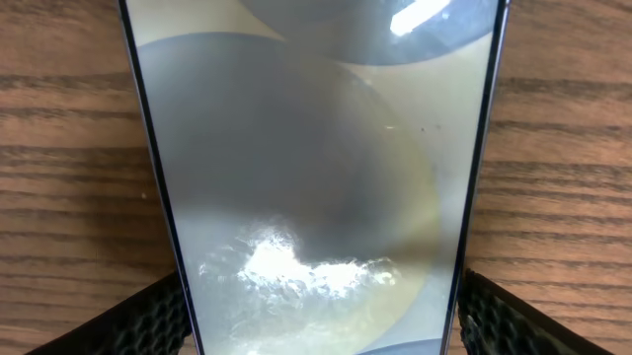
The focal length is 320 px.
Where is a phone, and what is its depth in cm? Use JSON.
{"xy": [314, 98], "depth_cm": 7.0}
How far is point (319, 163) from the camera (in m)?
0.075
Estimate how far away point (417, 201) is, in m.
0.080
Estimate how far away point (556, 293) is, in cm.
10.1
